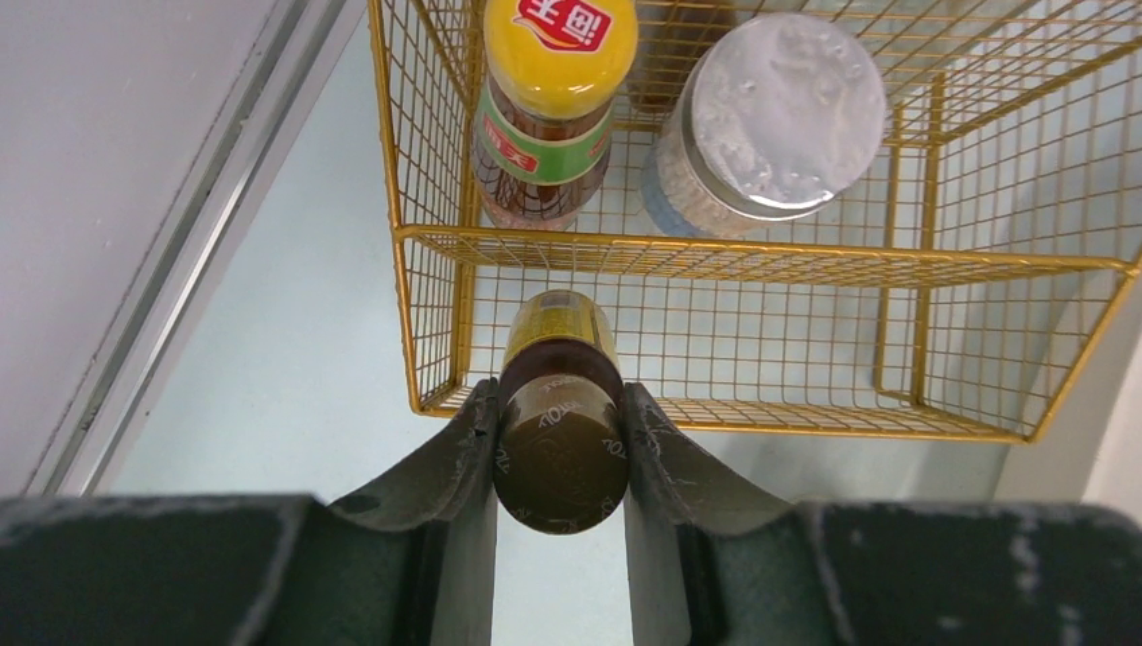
gripper opening for the small bottle at pixel [560, 474] (cm):
2.5
the small bottle at pixel [560, 474] range from camera (cm):
11.7
measured depth of the white-lidded jar (cm):
16.4
